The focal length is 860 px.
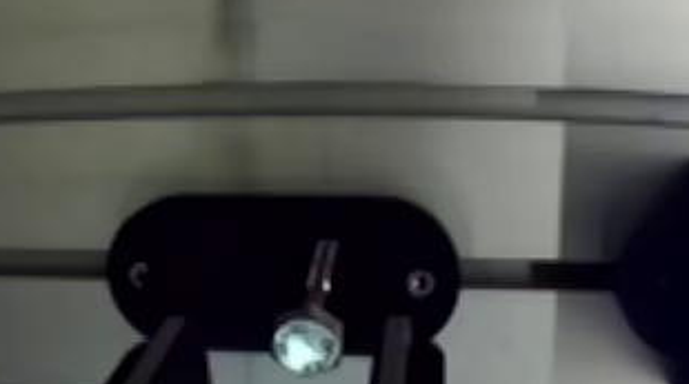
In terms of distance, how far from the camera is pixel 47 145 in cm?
25.5

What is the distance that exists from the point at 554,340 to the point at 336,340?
8.2 centimetres

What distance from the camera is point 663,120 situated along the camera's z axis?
0.24 metres

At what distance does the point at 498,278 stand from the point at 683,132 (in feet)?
0.23

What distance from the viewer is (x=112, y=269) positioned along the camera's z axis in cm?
24.7

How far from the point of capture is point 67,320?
10.42 inches

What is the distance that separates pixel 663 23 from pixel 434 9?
0.07m

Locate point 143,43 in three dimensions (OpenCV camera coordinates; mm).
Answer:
(-60, -44, 245)

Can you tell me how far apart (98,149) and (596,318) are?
15.9cm

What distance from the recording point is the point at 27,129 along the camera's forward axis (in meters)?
0.26

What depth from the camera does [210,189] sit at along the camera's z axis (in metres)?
0.25

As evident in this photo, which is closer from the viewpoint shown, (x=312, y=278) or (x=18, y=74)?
(x=312, y=278)

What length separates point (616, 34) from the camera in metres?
0.23

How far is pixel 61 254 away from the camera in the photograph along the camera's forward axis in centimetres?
26.7

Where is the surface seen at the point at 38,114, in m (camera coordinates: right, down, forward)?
(-0.098, -0.026, 0.259)

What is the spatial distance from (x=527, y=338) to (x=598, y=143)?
0.203 ft

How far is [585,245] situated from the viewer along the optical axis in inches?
9.48

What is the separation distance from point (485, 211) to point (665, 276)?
0.180ft

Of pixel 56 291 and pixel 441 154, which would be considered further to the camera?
pixel 56 291

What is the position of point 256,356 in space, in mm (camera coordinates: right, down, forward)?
(-27, 50, 259)
